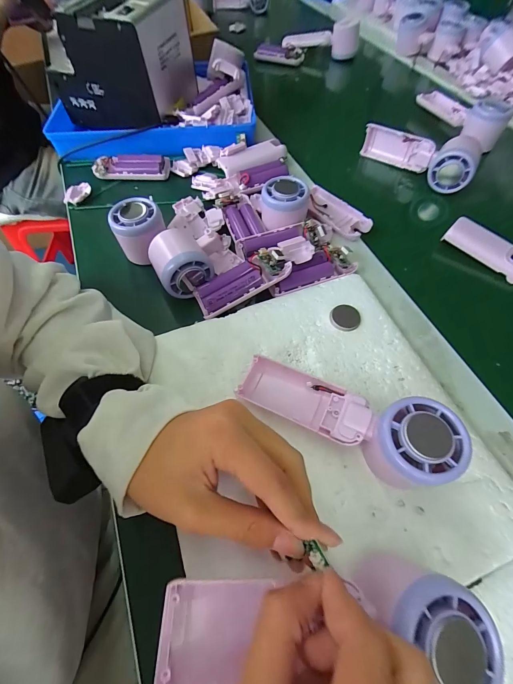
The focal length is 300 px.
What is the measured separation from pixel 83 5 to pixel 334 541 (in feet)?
2.127

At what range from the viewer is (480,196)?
0.606m

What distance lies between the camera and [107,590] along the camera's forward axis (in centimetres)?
33.3

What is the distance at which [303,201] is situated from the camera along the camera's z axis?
34.3cm

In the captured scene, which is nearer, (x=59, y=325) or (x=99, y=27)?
(x=59, y=325)

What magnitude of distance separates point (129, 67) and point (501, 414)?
55.4 cm

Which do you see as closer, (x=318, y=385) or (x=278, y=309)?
(x=318, y=385)

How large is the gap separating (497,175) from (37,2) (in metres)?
0.795

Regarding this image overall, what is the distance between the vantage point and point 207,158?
0.453 metres

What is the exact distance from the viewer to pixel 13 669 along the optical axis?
21.0cm

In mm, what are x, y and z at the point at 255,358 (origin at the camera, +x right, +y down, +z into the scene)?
(-1, 15, 267)

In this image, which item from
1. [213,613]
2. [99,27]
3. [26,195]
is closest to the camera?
[213,613]

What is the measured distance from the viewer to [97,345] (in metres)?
0.238

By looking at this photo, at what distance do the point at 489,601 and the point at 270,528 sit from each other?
0.162 metres

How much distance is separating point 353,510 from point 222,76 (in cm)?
58.2

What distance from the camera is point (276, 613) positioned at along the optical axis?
13.5 cm

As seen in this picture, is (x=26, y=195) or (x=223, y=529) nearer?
(x=223, y=529)

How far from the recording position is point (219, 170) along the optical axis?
1.503ft

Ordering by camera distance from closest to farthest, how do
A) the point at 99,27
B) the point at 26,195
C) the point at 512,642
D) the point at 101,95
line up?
the point at 512,642, the point at 99,27, the point at 101,95, the point at 26,195

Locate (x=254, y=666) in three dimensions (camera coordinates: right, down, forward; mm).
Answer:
(-1, 135, 126)

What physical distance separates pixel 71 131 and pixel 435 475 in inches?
23.19

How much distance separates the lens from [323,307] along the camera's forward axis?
0.314 metres

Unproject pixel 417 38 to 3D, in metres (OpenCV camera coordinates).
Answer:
(0.339, -0.639, 0.637)
